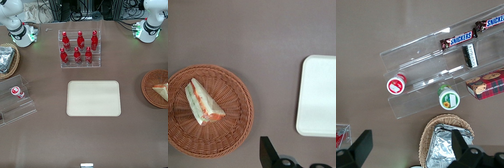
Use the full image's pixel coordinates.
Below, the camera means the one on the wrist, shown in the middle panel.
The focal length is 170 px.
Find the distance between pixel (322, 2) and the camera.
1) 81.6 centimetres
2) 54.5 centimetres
2)
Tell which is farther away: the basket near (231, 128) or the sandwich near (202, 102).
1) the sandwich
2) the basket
2)
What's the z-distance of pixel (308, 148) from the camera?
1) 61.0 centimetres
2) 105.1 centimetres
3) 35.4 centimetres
1)
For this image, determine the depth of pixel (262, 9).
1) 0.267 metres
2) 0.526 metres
2)
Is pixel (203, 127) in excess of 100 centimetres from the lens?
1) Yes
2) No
2)
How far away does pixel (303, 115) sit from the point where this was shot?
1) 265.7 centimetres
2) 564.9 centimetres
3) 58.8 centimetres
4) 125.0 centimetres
3)
